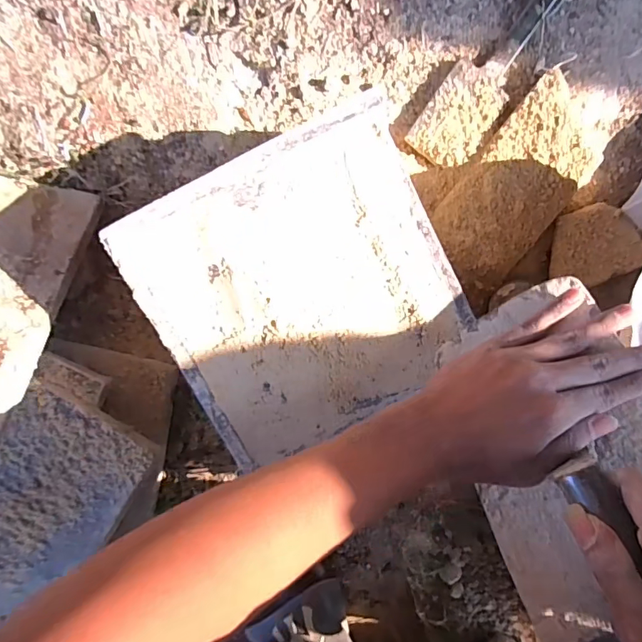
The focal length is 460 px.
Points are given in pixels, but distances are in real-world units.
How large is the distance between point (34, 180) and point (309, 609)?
0.527 metres

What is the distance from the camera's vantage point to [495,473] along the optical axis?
11.16 inches

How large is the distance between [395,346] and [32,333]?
332 mm

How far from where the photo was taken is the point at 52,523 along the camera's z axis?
486 mm

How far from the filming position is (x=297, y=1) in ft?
1.518

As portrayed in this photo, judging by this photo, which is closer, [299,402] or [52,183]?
[299,402]

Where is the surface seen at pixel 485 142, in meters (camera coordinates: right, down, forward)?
(0.165, -0.174, 0.438)

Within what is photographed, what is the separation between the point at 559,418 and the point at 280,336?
21.3cm

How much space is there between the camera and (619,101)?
1.432 ft

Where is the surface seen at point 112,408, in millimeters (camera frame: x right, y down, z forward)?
(-207, 92, 509)

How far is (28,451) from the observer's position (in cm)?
48.1

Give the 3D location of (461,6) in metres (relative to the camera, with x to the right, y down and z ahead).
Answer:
(0.141, -0.305, 0.444)

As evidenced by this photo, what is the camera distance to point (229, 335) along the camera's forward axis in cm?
37.6

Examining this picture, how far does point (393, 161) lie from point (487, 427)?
0.205 meters

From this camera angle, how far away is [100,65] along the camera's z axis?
50.2 cm

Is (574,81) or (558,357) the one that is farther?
(574,81)

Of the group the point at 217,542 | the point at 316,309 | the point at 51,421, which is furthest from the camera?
the point at 51,421

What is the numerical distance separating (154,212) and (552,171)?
0.357m

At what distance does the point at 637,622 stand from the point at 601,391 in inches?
5.35

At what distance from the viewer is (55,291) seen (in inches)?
18.70

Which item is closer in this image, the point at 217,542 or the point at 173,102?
the point at 217,542

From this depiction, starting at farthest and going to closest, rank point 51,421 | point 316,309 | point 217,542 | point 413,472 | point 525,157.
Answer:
point 51,421 > point 525,157 > point 316,309 > point 413,472 > point 217,542

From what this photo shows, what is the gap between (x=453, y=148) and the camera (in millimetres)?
443
